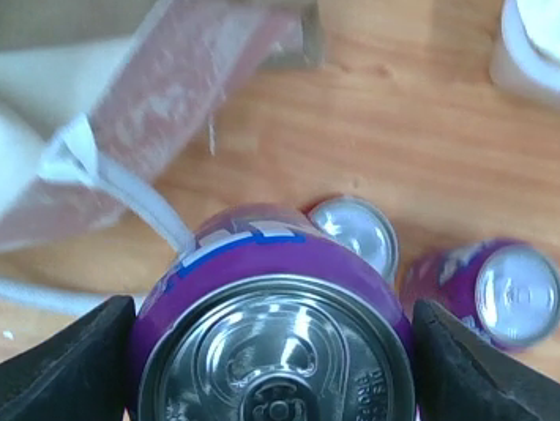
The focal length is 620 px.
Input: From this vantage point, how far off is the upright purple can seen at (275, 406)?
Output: That's 4.6 inches.
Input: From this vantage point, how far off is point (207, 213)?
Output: That's 16.7 inches.
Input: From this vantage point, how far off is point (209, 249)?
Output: That's 5.2 inches.
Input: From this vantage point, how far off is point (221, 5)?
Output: That's 10.4 inches.
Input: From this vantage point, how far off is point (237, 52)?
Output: That's 13.0 inches.
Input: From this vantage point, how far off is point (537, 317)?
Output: That's 12.8 inches.
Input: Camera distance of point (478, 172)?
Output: 17.9 inches, roughly.
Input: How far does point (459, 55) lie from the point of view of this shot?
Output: That's 18.4 inches.
